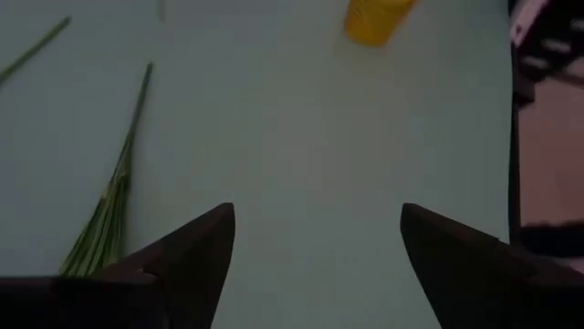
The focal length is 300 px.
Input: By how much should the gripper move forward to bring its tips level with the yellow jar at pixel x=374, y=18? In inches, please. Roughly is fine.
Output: Depth-wise, along the approach, the yellow jar at pixel x=374, y=18 lies in front of the fingers by 11 inches.
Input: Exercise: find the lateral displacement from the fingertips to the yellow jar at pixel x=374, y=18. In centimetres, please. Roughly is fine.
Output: The left/right displacement of the yellow jar at pixel x=374, y=18 relative to the tool tip is 8 centimetres to the right.
